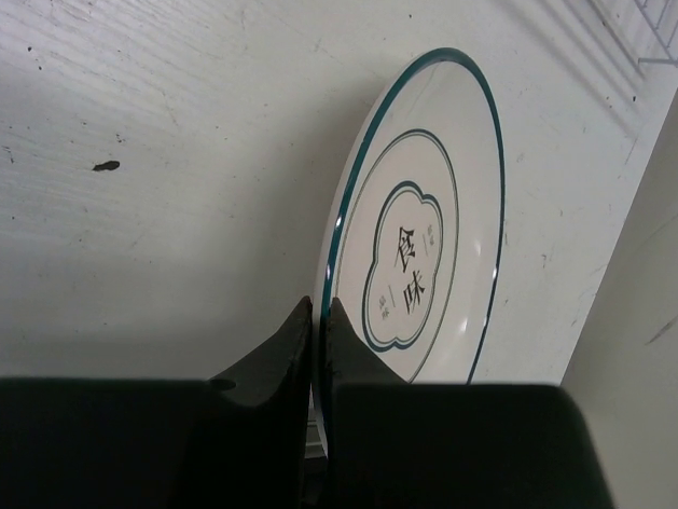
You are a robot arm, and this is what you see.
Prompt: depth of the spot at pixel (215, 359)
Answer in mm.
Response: 179 mm

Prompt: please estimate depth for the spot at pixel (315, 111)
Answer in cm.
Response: 17.7 cm

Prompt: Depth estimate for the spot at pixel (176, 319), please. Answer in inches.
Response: 6.4 in

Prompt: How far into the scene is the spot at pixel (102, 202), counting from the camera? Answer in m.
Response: 0.137 m

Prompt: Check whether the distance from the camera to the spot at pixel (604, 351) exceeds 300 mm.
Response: yes

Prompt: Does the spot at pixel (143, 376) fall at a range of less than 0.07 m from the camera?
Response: no

